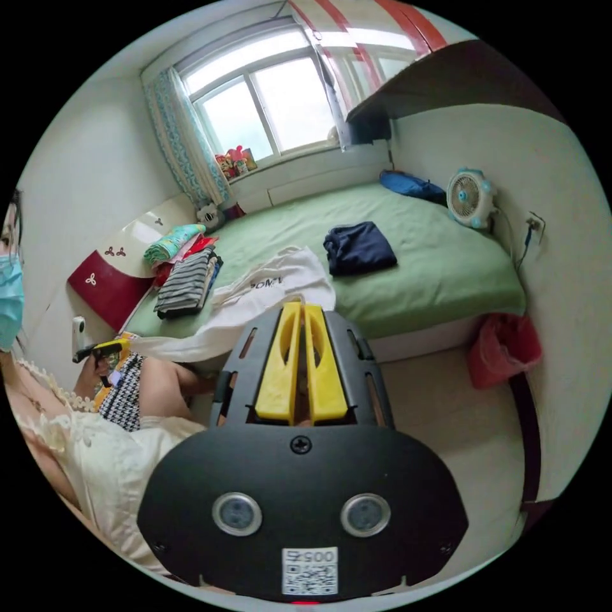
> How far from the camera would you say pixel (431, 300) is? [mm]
Approximately 432 mm
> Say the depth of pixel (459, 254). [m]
Approximately 0.469 m
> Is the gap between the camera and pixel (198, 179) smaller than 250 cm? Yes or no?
Yes
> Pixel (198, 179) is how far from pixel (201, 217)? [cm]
Approximately 44.5 cm
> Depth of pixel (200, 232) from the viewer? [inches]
Approximately 52.2 in
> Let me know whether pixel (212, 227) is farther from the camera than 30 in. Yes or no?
Yes
